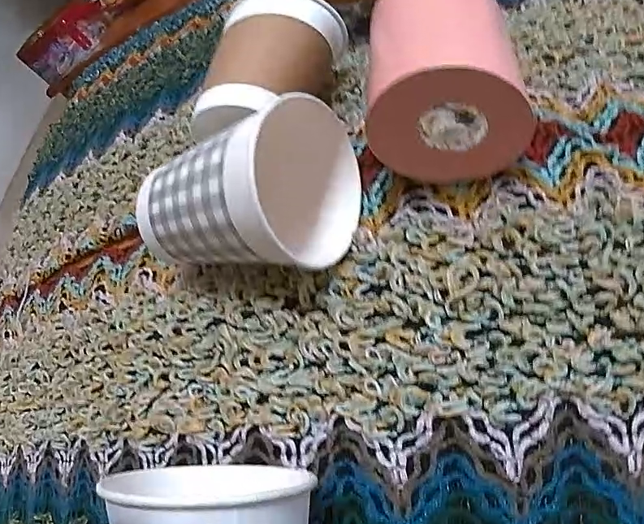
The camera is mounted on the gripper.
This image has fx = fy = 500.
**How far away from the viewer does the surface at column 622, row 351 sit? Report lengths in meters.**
0.146 m.

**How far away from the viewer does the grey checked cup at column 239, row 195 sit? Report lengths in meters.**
0.179 m.

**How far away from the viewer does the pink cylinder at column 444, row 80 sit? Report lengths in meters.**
0.170 m.

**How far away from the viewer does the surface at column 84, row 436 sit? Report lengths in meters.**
0.246 m.

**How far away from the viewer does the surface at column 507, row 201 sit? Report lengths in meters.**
0.200 m.

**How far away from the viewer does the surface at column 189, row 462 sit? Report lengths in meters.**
0.206 m.

